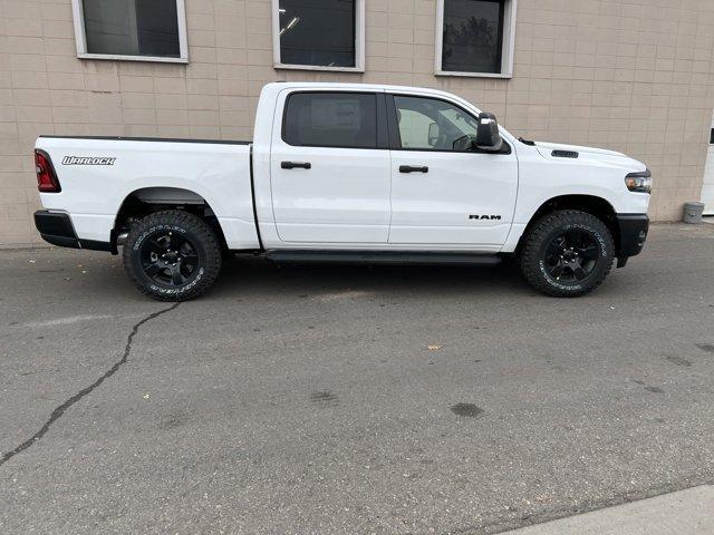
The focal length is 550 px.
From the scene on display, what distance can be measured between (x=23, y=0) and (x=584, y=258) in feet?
26.0

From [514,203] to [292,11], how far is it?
530 cm

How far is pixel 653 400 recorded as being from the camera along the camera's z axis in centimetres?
344

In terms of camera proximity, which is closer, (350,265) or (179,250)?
(179,250)

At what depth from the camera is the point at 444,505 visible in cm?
246

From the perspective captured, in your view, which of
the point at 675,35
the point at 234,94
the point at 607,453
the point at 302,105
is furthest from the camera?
the point at 675,35

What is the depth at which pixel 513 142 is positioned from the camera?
5273 millimetres

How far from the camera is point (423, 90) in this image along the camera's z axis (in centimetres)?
531

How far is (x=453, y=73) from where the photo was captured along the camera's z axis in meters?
9.02

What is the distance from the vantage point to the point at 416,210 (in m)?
5.22

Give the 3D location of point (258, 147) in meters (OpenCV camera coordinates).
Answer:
(-0.91, -1.11, 5.06)

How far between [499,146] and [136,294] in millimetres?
3901

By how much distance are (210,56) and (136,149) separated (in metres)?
3.77

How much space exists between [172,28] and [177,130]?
4.90 feet

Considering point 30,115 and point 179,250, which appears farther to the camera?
point 30,115

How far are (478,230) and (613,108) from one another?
6.22 metres

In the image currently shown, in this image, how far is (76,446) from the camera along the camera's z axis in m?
2.90

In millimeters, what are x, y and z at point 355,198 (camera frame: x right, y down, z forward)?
(-16, -645, 5160)

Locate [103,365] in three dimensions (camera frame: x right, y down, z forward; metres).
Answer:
(-1.82, 0.70, 3.94)

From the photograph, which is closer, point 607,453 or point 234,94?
point 607,453

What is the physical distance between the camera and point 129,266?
5195 millimetres

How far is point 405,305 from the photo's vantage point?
5309 millimetres

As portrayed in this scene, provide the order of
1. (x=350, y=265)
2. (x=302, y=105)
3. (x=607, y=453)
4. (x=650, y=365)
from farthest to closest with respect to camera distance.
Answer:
(x=350, y=265) → (x=302, y=105) → (x=650, y=365) → (x=607, y=453)
